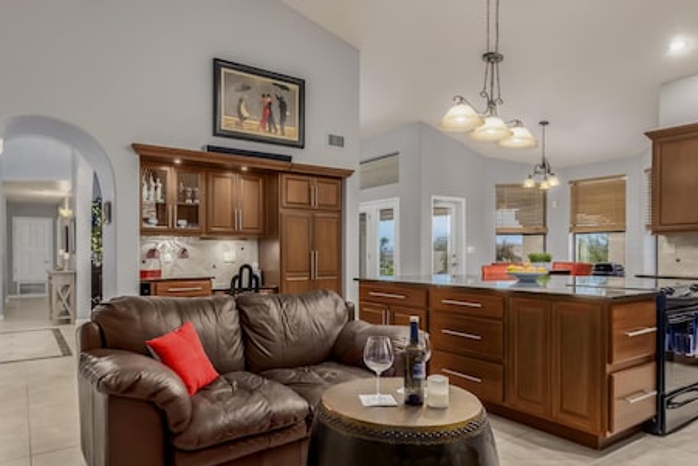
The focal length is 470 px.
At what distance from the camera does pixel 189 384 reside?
2.32m

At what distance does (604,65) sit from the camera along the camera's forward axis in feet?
18.5

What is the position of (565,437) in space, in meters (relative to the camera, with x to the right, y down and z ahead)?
(1.36, 1.29, 2.98)

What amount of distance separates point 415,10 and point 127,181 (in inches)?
139

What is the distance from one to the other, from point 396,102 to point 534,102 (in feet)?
6.40

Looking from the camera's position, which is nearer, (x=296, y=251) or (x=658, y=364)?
(x=658, y=364)

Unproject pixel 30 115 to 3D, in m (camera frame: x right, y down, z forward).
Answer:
(-2.85, -1.04, 4.16)

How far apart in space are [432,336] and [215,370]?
5.78 ft

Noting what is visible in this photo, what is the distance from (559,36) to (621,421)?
405 centimetres

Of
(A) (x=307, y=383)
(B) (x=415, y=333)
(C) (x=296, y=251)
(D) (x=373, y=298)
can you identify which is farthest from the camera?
(C) (x=296, y=251)

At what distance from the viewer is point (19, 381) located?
4.18 m

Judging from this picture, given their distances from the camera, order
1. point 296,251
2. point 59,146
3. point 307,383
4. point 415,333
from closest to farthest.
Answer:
point 415,333 < point 307,383 < point 296,251 < point 59,146

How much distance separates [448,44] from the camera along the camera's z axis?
5.74 metres

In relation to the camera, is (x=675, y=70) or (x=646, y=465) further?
(x=675, y=70)

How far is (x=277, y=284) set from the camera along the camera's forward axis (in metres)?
5.35

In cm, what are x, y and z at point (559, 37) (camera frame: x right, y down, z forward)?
(222, -205, 524)

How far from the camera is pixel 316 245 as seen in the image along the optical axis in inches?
222

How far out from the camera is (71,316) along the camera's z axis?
25.4ft

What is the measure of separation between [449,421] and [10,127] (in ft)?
15.7

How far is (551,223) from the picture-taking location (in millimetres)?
9347

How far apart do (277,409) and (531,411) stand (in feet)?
5.76

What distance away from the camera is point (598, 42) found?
206 inches

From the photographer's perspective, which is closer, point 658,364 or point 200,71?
point 658,364
